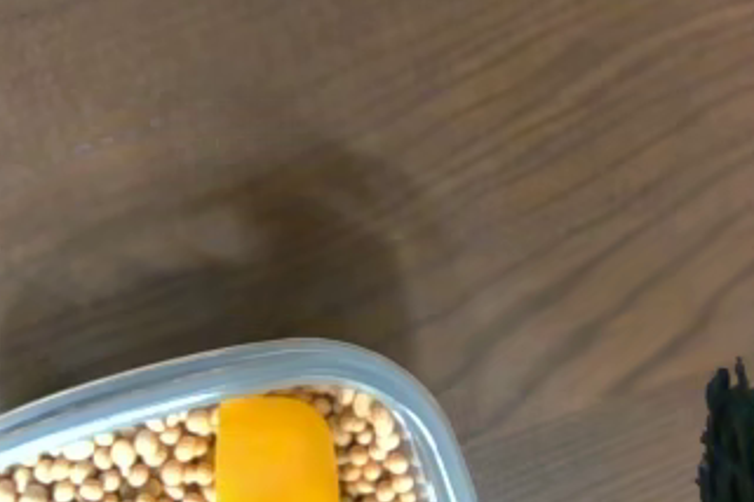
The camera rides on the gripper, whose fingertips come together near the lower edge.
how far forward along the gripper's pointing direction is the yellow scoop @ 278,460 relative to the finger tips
7.9 centimetres along the approach axis.
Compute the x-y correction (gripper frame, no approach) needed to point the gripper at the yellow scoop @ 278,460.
Go 0.4 centimetres to the left and 6.9 centimetres down.
